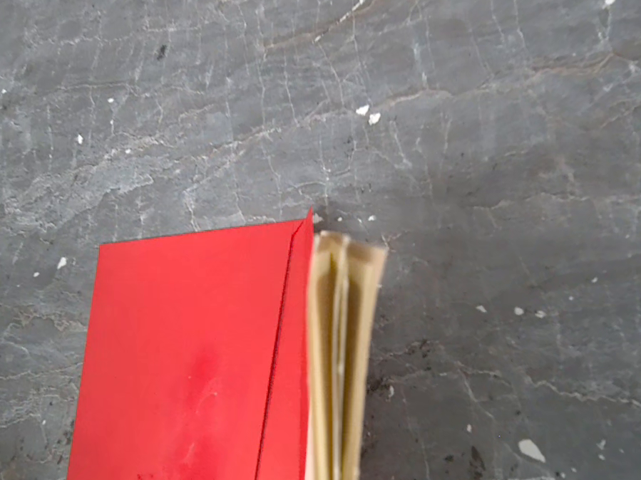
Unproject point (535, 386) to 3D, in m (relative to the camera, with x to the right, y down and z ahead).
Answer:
(0.077, 0.050, 0.164)

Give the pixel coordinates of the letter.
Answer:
(344,377)

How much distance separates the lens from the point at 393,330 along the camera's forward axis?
188mm

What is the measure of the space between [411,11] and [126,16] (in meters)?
0.173

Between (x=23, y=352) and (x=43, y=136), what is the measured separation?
12.1cm

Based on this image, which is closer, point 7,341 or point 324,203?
point 324,203

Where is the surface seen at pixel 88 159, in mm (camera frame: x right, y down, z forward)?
(-127, -40, 275)

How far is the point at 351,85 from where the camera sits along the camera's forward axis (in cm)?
23.8

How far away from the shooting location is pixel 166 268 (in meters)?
0.231

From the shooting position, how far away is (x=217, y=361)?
0.670ft

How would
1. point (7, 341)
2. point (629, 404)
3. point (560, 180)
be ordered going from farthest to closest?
point (7, 341), point (560, 180), point (629, 404)

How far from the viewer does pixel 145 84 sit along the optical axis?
28.2 cm

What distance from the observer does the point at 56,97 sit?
0.302 m

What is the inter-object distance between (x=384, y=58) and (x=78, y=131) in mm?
176

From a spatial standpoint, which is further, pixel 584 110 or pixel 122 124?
pixel 122 124

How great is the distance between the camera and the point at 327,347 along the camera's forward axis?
0.080 m

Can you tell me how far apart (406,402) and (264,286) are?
0.078 metres

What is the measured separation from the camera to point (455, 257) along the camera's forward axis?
7.51 inches
